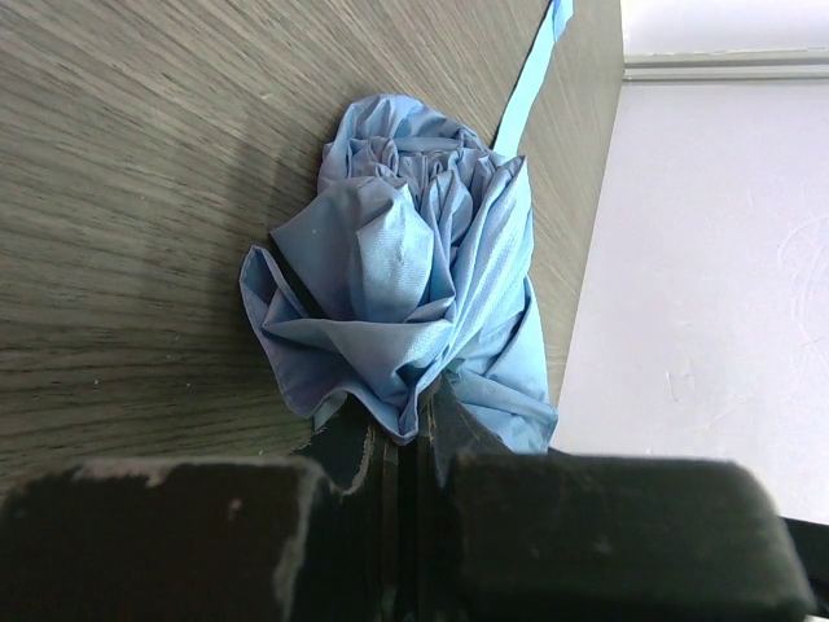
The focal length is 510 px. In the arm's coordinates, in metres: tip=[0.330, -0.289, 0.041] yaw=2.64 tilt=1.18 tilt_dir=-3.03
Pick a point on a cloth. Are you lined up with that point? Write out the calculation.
Cloth: pixel (409, 249)
Spot straight below the gripper: (319, 357)
Offset right in the image ~ -0.026 m (measured in the arm's xy plane; from this camera angle, the point appears right of the landing spot)
Offset up in the image ~ 0.043 m
Image right, in the arm's axes = (cos(yaw), sin(yaw)) = (cos(2.64), sin(2.64)) = (-0.877, 0.481)
Image up, in the arm's axes = (-sin(yaw), cos(yaw)) = (-0.481, -0.877)
Move = offset right * image right + offset up * image up = -0.026 * (-0.877, 0.481) + 0.043 * (-0.481, -0.877) = (0.002, -0.050) m
New position = tip + move = (0.330, -0.289) + (0.002, -0.050) = (0.332, -0.339) m
Distance to move = sqrt(0.002**2 + (-0.050)**2) = 0.050 m
Lined up (within 0.02 m)? 0.050 >= 0.02, so no
